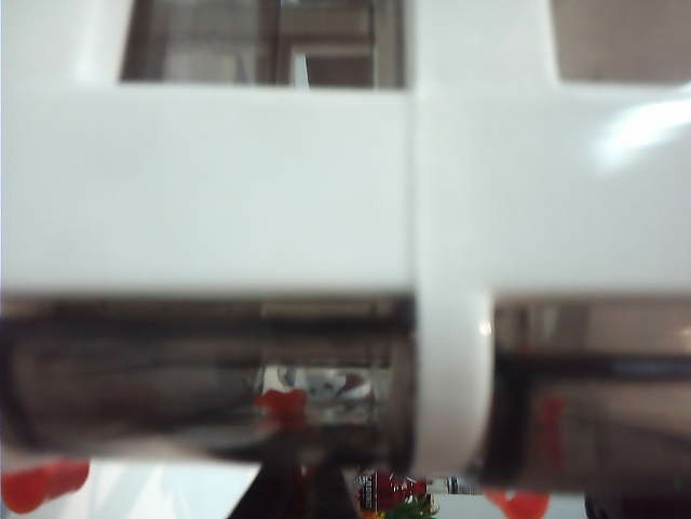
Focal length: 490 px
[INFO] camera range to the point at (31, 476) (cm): 10.2
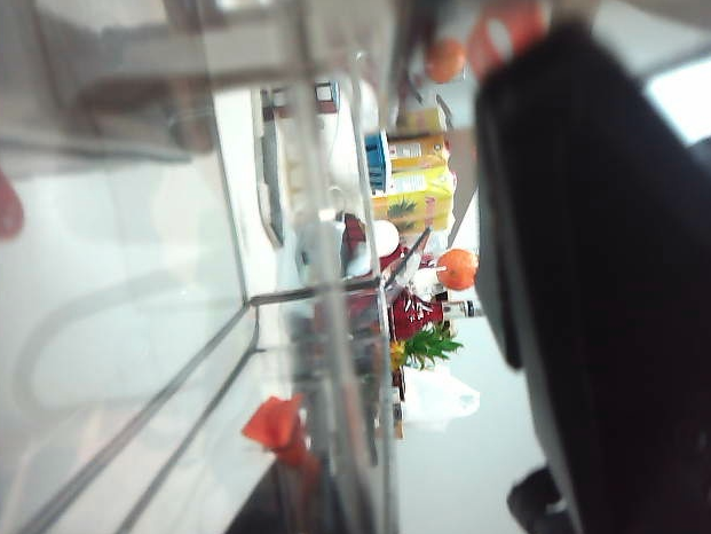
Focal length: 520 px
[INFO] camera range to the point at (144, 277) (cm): 20.2
